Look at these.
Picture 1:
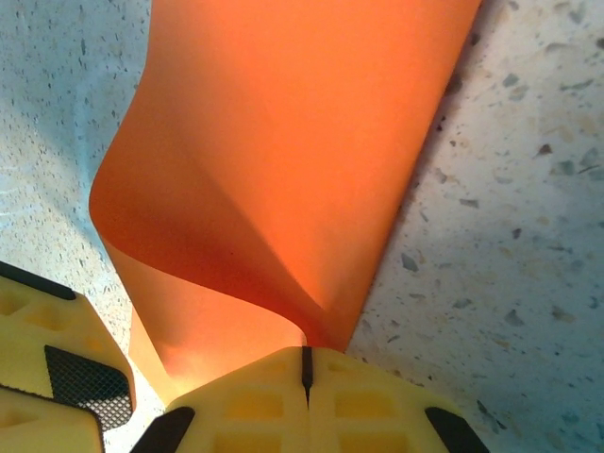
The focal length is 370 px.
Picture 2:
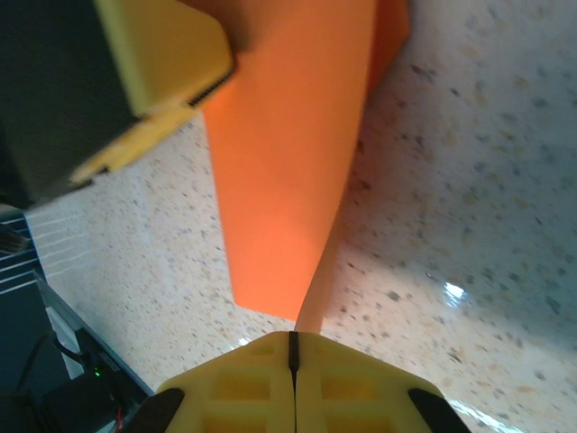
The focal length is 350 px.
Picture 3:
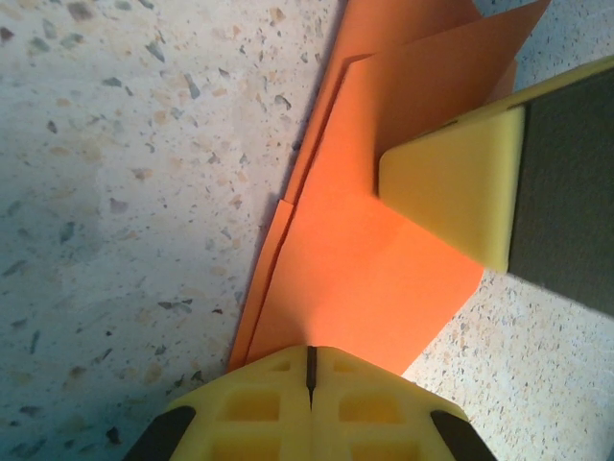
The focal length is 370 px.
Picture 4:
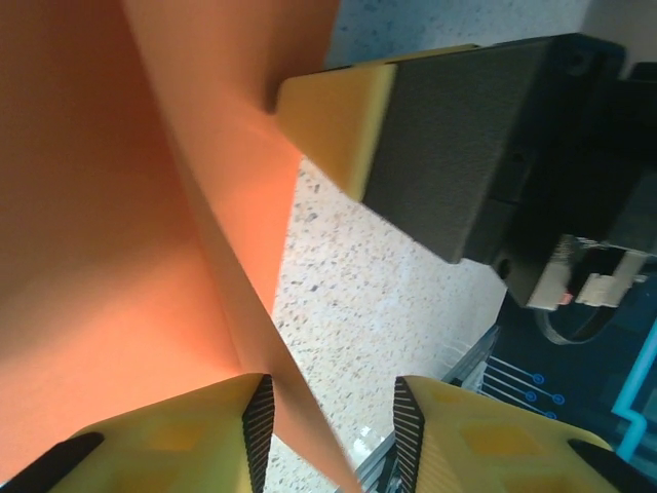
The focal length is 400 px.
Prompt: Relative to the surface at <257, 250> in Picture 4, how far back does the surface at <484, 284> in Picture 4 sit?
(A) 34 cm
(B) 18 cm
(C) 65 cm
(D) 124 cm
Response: A

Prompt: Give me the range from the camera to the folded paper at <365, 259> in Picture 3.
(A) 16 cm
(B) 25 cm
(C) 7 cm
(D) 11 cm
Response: D

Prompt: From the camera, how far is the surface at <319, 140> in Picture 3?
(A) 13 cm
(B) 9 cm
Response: B

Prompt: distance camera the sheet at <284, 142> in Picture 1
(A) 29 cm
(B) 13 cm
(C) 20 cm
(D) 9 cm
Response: D

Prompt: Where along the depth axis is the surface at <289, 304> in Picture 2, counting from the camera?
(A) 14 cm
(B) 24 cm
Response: A

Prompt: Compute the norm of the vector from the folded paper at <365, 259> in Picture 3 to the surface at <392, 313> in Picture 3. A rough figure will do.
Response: 2 cm

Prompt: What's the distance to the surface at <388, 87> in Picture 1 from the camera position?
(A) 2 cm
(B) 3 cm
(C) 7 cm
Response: C

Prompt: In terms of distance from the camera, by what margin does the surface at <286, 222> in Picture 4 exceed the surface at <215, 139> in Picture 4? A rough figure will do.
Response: 4 cm

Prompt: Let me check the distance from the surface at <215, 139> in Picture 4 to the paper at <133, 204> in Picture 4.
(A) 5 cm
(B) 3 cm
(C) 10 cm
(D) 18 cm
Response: B

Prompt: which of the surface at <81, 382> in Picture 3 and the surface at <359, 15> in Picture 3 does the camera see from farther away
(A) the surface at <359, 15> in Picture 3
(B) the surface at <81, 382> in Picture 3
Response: A

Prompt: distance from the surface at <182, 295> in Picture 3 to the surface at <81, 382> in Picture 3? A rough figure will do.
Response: 2 cm

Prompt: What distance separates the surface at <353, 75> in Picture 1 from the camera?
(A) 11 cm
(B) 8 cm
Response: B

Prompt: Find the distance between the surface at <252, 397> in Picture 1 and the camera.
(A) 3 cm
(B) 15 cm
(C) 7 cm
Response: C

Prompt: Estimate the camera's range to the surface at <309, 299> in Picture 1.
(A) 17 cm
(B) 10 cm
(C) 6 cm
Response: B

